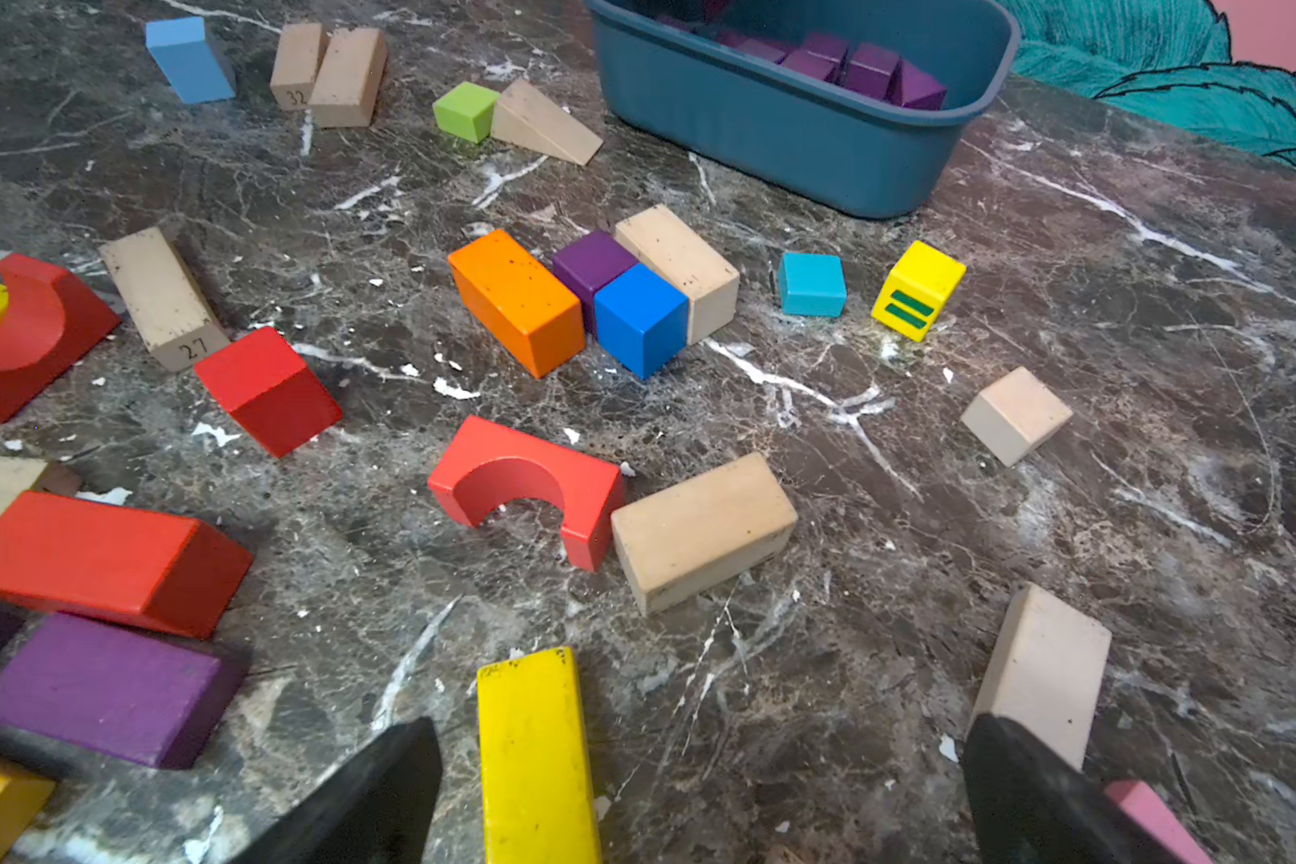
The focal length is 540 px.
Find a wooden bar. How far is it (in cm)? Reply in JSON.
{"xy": [701, 529], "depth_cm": 18.3}
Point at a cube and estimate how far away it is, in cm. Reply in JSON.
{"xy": [591, 261], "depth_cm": 24.6}
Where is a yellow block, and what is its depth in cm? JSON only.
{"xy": [537, 774], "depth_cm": 15.7}
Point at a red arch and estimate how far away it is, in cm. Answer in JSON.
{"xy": [526, 482], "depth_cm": 20.4}
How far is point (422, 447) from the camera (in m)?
0.225
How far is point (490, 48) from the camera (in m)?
0.392
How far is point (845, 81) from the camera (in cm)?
36.2
